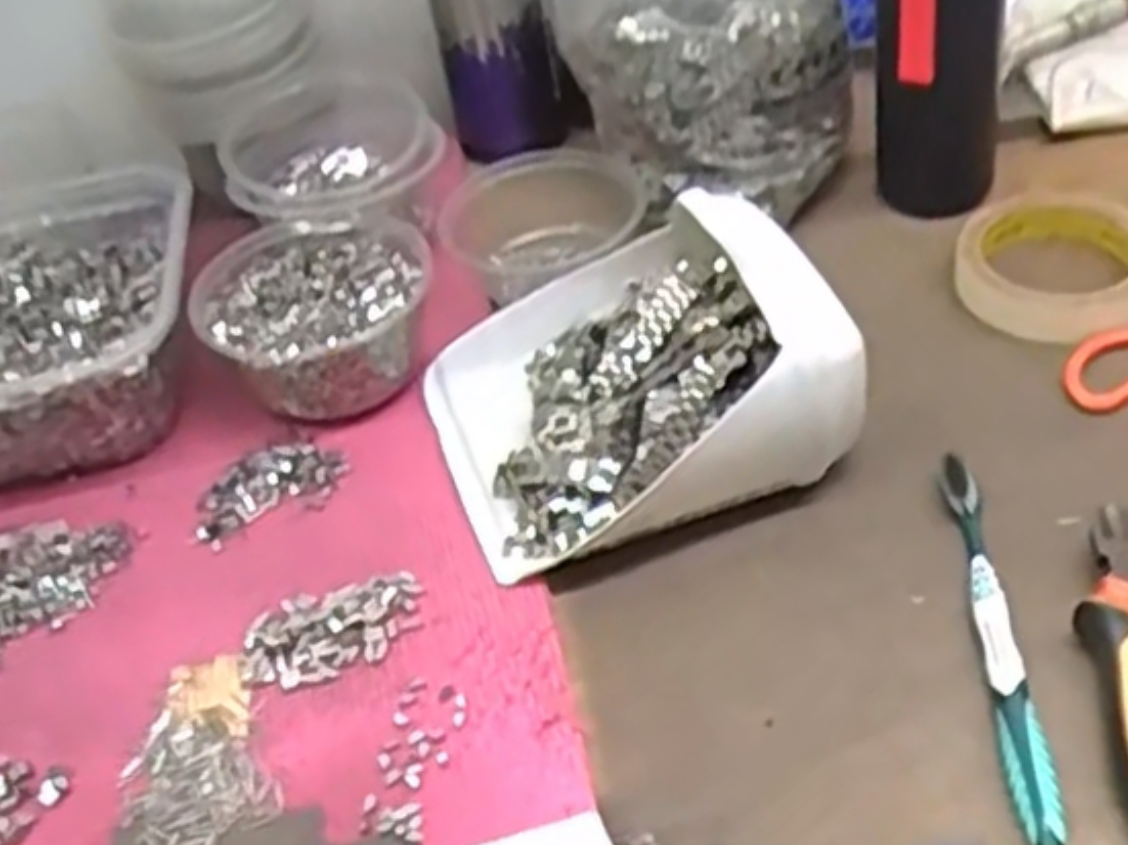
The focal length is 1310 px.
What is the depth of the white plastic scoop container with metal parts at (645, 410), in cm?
58.2
